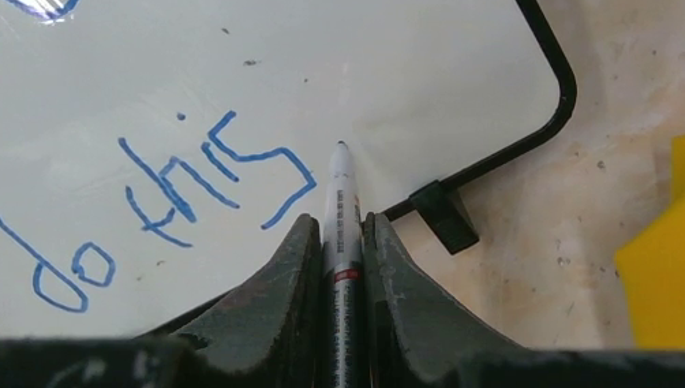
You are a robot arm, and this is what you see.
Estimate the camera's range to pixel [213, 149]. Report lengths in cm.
Approximately 22.4 centimetres.
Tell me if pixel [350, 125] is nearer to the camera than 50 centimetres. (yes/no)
Yes.
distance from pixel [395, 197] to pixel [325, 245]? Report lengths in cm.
Approximately 10.6 centimetres.
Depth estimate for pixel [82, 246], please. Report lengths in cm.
Approximately 25.2 centimetres.
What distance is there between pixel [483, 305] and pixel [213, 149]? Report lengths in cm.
Approximately 12.3 centimetres.
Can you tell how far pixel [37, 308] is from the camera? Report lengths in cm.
Approximately 27.2 centimetres.
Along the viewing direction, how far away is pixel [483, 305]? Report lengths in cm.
Approximately 23.9 centimetres.
